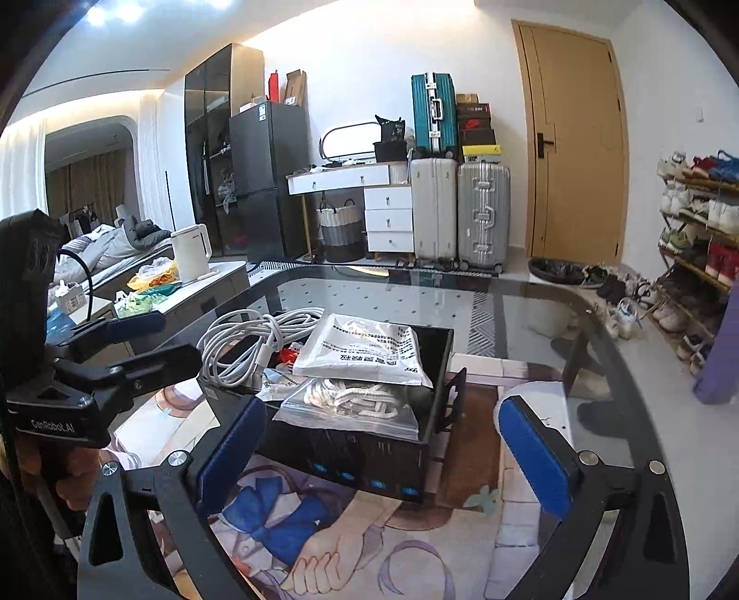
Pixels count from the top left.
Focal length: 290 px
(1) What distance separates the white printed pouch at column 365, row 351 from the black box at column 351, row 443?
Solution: Measured in 3D, the distance from the white printed pouch at column 365, row 351 to the black box at column 351, row 443 is 0.061 m.
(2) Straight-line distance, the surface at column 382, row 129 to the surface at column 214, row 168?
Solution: In the real scene, the surface at column 382, row 129 and the surface at column 214, row 168 are separated by 1.789 m, point to point.
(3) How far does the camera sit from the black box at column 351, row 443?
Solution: The distance from the camera to the black box at column 351, row 443 comes out to 0.147 m.
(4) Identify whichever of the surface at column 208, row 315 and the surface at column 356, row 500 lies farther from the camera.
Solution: In this photo, of the surface at column 208, row 315 and the surface at column 356, row 500, the more distant one is the surface at column 208, row 315.
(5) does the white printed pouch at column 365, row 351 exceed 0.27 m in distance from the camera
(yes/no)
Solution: no
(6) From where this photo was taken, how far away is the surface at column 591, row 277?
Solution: The distance from the camera to the surface at column 591, row 277 comes out to 1.508 m.
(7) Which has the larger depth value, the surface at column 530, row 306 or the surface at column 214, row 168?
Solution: Of the pair the surface at column 530, row 306 and the surface at column 214, row 168, the one farther out is the surface at column 214, row 168.
